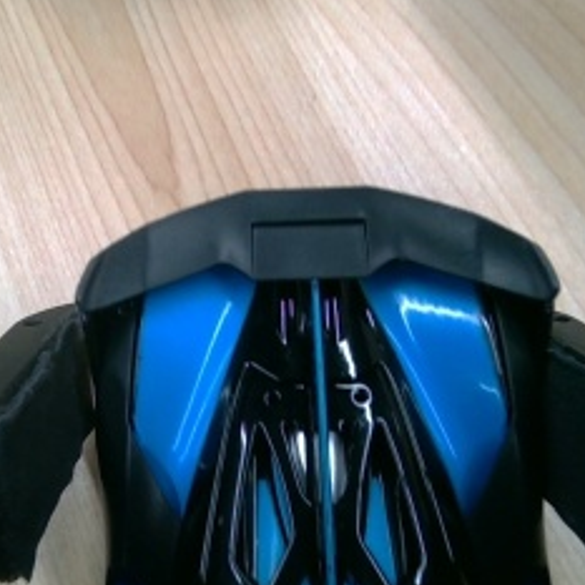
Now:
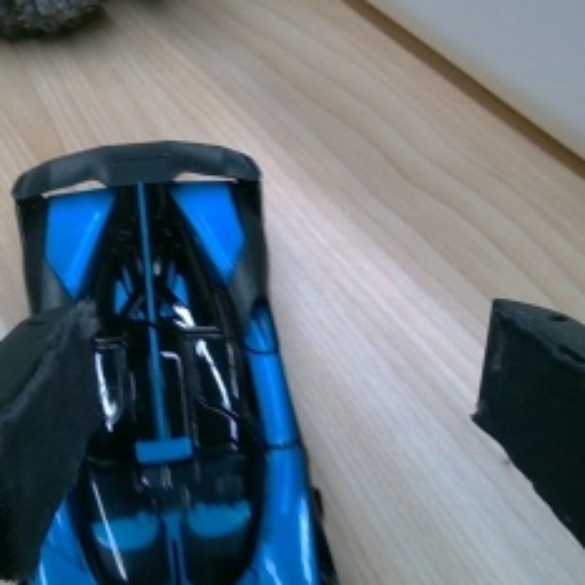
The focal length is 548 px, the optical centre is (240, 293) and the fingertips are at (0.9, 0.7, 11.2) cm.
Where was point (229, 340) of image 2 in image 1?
out of view
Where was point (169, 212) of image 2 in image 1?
[356, 329]
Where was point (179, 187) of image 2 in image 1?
[380, 280]
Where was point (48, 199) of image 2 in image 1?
[143, 296]
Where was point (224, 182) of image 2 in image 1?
[472, 280]
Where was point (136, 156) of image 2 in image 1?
[305, 217]
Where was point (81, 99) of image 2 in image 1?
[199, 38]
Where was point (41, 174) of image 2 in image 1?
[134, 254]
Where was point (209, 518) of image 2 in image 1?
out of view
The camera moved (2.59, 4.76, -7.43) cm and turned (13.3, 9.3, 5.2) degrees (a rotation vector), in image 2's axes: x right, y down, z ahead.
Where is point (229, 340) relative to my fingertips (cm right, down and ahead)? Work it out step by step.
Same point in image 1: out of view, so can't triangulate
Depth ≈ 13.8 cm
Right of the camera = (x − centre x) × depth ÷ focal length = (229 − 240) × 13.8 ÷ 548 = -0.3 cm
Down from the camera = (y − centre y) × depth ÷ focal length = (340 − 293) × 13.8 ÷ 548 = 1.2 cm
From the fingertips = (right, down, depth) − fingertips = (-0.3, 1.2, 13.8) − (0.9, 0.7, 11.2) = (-1.2, 0.5, 2.6) cm
Is that point where the fingertips would close? no
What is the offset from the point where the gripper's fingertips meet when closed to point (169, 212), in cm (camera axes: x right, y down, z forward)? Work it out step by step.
Same point in image 1: (356, 329)
Lens distortion: small
Corrected for the turn = (356, 329) rotated by (-13.3, -9.3, -5.2) degrees = (277, 452)
Shift in y = 452 − 212 = 240 px
Pixels from centre = 452 − 293 = 159 px
Depth = (focal length × move down − pixels from centre × move ahead) ÷ shift = (548 × 4.76 − 159 × (-7.43)) ÷ 240 = (2608.48 − (-1181.37)) ÷ 240 = 3789.85 ÷ 240 = 15.8 cm
Right of the camera = (x − centre x) × depth ÷ focal length = (169 − 240) × 15.8 ÷ 548 = -2.0 cm
Down from the camera = (y − centre y) × depth ÷ focal length = (212 − 293) × 15.8 ÷ 548 = -2.3 cm
From the fingertips = (right, down, depth) − fingertips = (-2.0, -2.3, 15.8) − (0.9, 0.7, 11.2) = (-2.9, -3.0, 4.6) cm
Is that point where the fingertips would close? no
